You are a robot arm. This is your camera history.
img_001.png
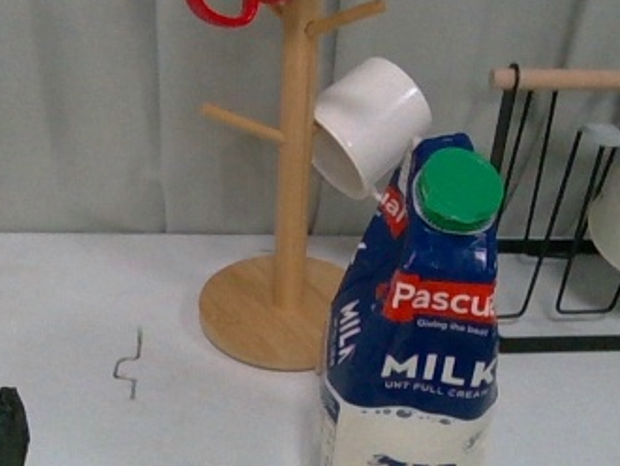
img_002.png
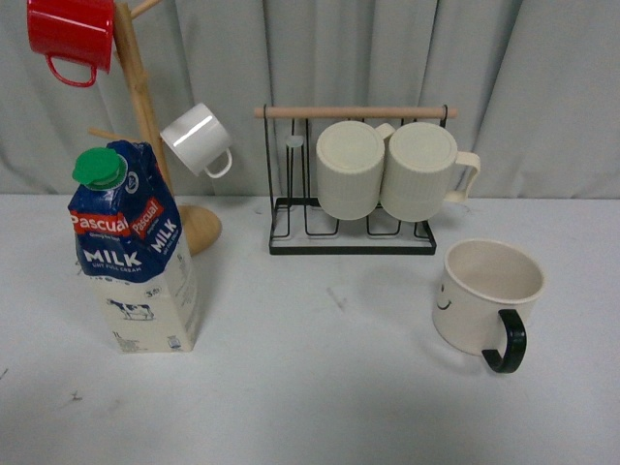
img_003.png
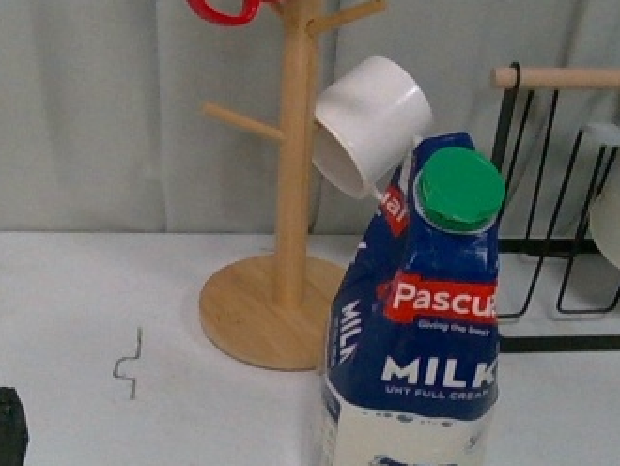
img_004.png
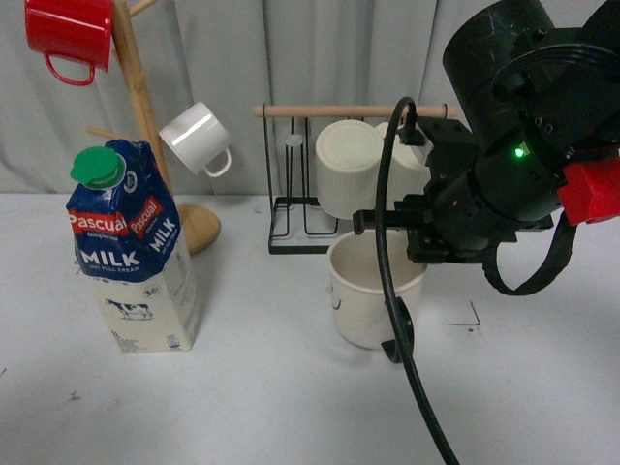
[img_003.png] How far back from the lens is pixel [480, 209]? 267 mm
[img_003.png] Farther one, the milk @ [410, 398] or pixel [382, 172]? pixel [382, 172]
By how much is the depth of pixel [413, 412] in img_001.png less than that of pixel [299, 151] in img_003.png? 159 mm
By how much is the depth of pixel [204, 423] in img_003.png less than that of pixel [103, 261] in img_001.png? 143 mm
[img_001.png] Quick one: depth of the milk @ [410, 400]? 299 mm
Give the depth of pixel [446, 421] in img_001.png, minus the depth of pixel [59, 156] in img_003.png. -259 mm
